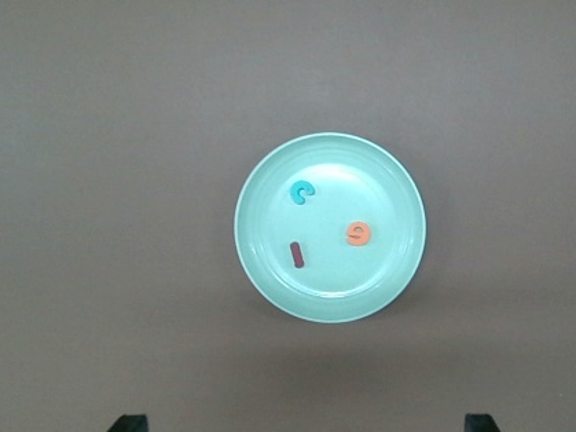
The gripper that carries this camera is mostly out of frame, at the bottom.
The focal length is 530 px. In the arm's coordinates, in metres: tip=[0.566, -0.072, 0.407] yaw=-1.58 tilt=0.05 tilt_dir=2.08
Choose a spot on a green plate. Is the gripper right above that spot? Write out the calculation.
Green plate: pixel (373, 182)
Going straight down, the gripper lands at: (350, 238)
Offset right in the picture ≈ 0.025 m
Offset up in the picture ≈ 0.059 m
Picture right, in the arm's axes = (cos(yaw), sin(yaw)) = (cos(-1.58), sin(-1.58)) = (-0.009, -1.000)
Picture up, in the arm's axes = (-sin(yaw), cos(yaw)) = (1.000, -0.009)
Move = offset right · picture right + offset up · picture up = 0.025 · (-0.009, -1.000) + 0.059 · (1.000, -0.009) = (0.059, -0.026) m
Goal = tip + move = (0.566, -0.072) + (0.059, -0.026) = (0.625, -0.098) m
Length of the move = √(0.059² + (-0.026)²) = 0.064 m
Lined up (within 0.02 m)? 0.064 ≥ 0.02, so no
